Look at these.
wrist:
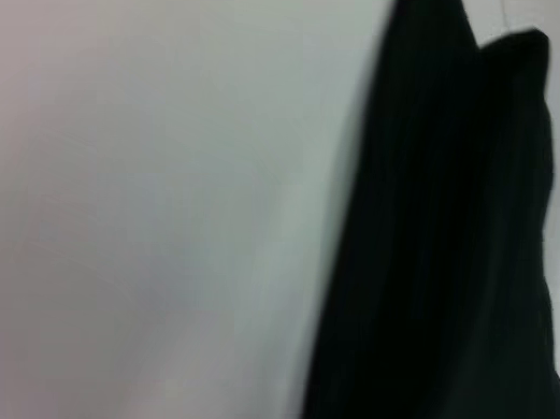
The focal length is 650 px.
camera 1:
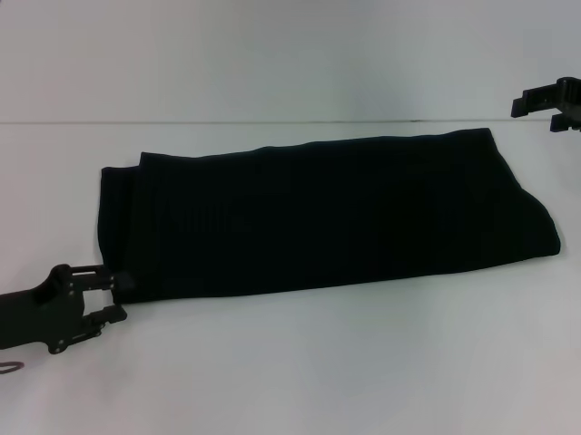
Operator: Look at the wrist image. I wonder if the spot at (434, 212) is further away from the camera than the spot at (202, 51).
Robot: Yes
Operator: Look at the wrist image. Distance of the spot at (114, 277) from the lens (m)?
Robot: 0.136
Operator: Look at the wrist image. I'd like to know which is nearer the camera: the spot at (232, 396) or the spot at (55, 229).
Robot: spot at (55, 229)
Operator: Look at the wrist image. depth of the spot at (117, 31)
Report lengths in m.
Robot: 0.133
